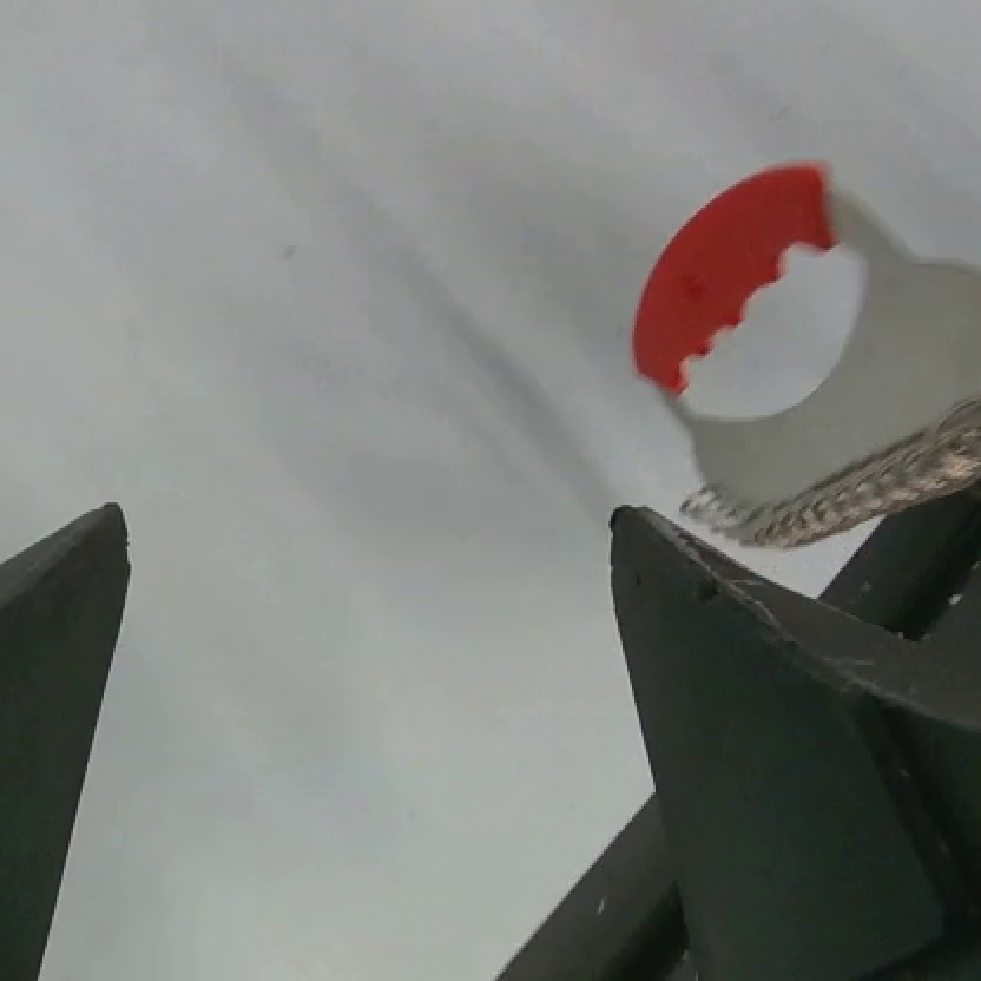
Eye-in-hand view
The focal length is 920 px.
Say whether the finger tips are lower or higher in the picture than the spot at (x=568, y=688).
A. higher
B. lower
A
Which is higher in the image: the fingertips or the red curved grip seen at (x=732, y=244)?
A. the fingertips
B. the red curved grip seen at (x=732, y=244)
B
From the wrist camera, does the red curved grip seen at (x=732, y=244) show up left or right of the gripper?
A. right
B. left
A
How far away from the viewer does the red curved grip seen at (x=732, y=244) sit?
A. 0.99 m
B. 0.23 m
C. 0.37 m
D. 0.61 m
B
